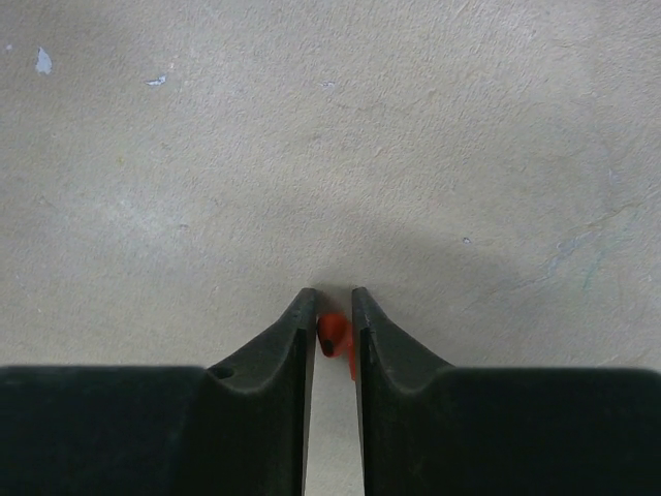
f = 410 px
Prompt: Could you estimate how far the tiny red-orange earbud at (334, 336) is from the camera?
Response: The depth is 15.1 centimeters.

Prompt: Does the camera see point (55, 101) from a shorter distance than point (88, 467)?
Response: no

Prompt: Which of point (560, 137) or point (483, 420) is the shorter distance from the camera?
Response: Looks like point (483, 420).

